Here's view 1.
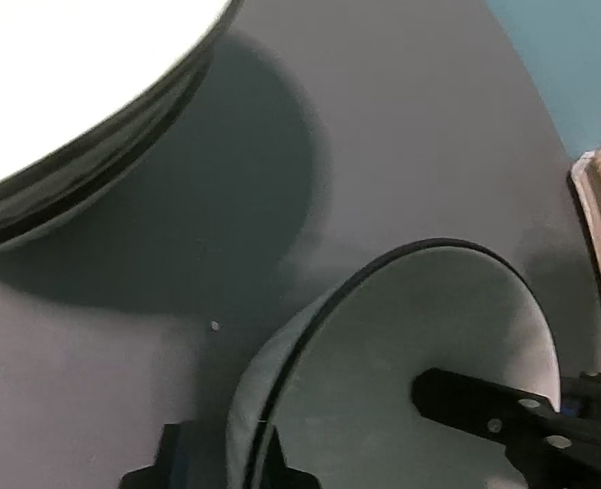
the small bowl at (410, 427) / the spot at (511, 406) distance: 4.3cm.
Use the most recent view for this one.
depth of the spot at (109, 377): 10.7cm.
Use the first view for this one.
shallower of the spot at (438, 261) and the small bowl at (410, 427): The spot at (438, 261).
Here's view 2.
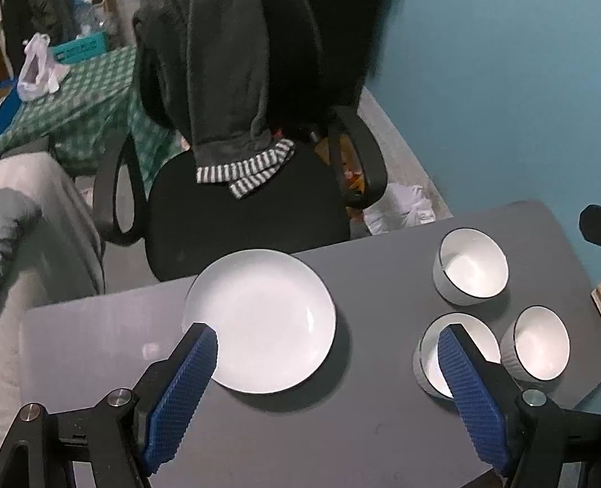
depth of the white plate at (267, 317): 41.5cm.
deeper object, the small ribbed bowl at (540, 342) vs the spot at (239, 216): The spot at (239, 216).
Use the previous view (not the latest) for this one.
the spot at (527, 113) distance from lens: 23.1cm.
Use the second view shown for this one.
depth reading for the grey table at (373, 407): 37.2cm.
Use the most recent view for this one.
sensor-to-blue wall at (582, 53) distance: 36.6cm.
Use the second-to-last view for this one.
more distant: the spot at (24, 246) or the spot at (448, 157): The spot at (448, 157).
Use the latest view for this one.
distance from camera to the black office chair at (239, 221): 75.4cm.
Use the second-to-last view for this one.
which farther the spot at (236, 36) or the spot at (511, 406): The spot at (236, 36).
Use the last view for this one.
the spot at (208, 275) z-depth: 39.7cm.
